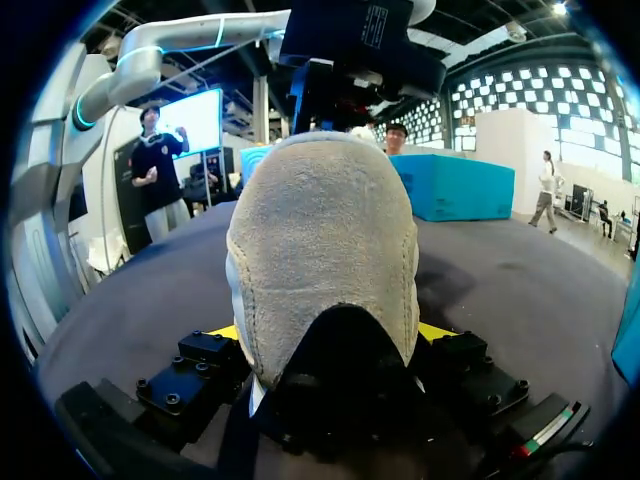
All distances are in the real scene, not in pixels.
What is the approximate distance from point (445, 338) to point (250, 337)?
0.079 meters

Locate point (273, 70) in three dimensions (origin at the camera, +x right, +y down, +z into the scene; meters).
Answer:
(-1.748, -5.062, 4.328)

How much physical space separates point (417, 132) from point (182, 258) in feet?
24.462

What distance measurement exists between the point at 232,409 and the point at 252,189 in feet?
0.382

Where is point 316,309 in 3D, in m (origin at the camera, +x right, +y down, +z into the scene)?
(-0.005, 0.020, 0.064)

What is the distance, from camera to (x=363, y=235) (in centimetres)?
7.1

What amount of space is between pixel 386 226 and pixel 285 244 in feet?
0.118

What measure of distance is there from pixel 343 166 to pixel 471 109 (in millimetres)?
6578

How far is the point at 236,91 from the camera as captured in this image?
4.251m

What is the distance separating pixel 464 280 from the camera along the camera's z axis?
0.195 metres

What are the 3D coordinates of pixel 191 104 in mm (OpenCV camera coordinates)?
(-1405, -1392, 1362)

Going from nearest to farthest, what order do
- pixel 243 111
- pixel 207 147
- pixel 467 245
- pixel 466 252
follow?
1. pixel 466 252
2. pixel 467 245
3. pixel 207 147
4. pixel 243 111

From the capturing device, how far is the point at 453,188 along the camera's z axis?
0.372 meters

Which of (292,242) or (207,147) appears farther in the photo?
(207,147)

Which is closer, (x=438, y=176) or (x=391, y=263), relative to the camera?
(x=391, y=263)

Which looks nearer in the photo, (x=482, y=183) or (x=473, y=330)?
(x=473, y=330)

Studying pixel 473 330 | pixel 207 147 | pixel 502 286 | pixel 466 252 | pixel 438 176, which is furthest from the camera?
pixel 207 147

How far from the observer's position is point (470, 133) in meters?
4.291

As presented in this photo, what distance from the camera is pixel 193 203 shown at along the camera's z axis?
3.107 metres

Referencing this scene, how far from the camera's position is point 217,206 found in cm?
77.1

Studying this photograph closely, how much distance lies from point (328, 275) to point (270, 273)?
0.063ft

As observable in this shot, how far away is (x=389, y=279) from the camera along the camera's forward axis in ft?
0.235

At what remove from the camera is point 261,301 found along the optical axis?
0.218ft
